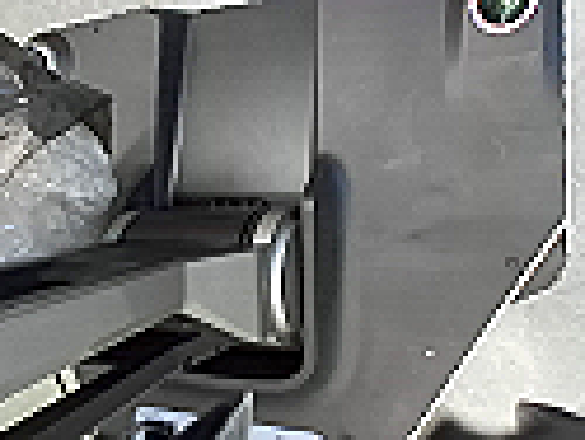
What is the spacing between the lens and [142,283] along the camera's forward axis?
0.23 m

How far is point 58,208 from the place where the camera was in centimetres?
32.8

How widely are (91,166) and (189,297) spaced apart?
14.4cm

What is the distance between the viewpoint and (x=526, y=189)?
1.117ft

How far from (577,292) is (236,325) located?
533 millimetres

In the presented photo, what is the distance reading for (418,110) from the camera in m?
0.38

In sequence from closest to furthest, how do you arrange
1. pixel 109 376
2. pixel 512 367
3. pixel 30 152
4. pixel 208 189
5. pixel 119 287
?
pixel 119 287, pixel 109 376, pixel 30 152, pixel 208 189, pixel 512 367

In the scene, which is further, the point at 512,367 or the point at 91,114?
the point at 512,367

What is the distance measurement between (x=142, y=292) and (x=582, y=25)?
670mm

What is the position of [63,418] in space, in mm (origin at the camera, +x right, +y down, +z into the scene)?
(-109, 96, 212)

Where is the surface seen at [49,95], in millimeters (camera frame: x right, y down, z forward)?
(-171, -88, 315)

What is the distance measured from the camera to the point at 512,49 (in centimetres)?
34.7

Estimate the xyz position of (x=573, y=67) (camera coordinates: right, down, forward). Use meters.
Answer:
(0.399, -0.217, 0.570)

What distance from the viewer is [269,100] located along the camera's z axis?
1.551ft

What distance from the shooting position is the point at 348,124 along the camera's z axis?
0.40 m

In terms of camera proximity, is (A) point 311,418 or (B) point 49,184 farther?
(A) point 311,418

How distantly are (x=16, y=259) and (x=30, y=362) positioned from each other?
0.14 m

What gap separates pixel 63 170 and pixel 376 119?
0.26 metres

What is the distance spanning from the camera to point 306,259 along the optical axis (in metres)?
0.37

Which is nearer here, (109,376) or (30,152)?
(109,376)

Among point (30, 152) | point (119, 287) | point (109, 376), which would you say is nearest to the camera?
point (119, 287)

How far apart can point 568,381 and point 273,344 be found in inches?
19.79

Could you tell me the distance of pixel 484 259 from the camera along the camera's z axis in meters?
0.35
